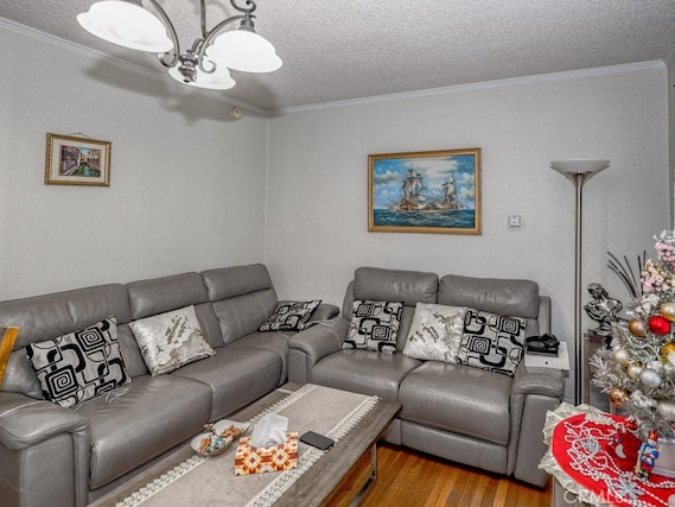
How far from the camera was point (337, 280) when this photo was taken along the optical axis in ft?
13.6

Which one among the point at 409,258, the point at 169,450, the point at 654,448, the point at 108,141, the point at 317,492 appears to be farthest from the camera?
the point at 409,258

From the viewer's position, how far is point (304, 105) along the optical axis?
4202mm

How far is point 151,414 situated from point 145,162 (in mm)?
1993

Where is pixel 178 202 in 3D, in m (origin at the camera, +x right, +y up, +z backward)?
(-1.37, 0.44, -3.58)

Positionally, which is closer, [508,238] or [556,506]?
[556,506]

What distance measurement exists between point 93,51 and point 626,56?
3.70 metres

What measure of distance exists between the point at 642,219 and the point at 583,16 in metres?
1.55

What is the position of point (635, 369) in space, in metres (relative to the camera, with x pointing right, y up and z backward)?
(0.91, -0.36, -1.23)

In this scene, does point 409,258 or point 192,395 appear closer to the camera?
point 192,395

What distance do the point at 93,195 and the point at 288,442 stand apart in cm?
227

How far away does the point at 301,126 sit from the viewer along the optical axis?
428 centimetres

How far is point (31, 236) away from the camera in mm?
2638

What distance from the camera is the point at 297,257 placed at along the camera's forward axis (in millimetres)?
4352

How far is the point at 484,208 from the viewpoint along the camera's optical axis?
3.45m

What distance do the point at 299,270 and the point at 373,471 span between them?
7.81 ft

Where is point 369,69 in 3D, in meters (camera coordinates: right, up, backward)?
(0.25, 1.41, -3.13)

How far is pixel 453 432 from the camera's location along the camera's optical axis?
8.25 ft

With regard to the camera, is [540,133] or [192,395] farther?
[540,133]

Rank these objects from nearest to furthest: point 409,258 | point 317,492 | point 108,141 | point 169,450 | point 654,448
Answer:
1. point 654,448
2. point 317,492
3. point 169,450
4. point 108,141
5. point 409,258

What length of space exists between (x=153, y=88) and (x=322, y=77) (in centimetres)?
135

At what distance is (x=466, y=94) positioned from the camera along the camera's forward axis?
3489 millimetres

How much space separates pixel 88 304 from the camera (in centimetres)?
264
